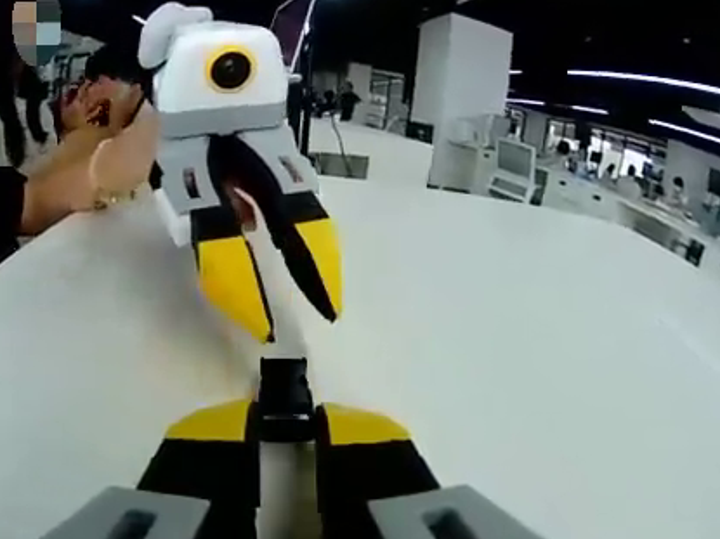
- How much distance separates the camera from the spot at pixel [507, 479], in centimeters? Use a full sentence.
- Looking through the camera, the spot at pixel [507, 479] is about 13.5 centimeters away.
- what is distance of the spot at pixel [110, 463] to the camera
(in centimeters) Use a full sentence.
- Seen from the camera, the spot at pixel [110, 463] lies at a depth of 9.8 centimeters.
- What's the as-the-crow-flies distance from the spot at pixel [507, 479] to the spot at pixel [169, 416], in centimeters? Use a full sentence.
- Measured in 3D, the distance from the spot at pixel [507, 479] to the spot at pixel [169, 416] is 14.9 centimeters.
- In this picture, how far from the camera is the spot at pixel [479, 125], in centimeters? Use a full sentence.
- The spot at pixel [479, 125] appears at a camera distance of 408.3 centimeters.
